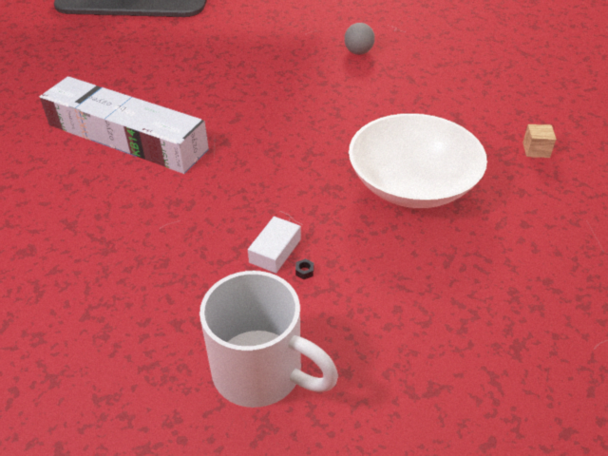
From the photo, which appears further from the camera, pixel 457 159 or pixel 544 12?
pixel 544 12

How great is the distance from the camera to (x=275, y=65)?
2.754 ft

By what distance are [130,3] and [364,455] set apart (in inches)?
29.15

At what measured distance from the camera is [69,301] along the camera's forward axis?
56.8 cm

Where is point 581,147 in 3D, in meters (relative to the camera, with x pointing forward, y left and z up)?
(0.714, -0.303, 0.088)

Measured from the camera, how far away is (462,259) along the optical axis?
1.965ft

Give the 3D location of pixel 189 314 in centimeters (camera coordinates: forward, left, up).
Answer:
(55.7, 9.8, -7.4)

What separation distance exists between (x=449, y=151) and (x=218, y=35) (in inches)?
15.29

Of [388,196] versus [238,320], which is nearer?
[238,320]

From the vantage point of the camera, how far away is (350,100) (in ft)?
2.566

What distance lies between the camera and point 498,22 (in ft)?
3.000

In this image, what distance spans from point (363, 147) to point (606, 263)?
25.6cm

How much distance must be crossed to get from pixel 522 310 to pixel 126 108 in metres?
0.450

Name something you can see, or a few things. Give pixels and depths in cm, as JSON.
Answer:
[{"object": "ball", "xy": [359, 38], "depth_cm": 82.6}, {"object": "bowl", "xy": [417, 160], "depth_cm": 69.4}]

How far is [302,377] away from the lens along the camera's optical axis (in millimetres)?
486

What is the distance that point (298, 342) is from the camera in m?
0.456

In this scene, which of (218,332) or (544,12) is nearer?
(218,332)

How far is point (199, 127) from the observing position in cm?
68.5
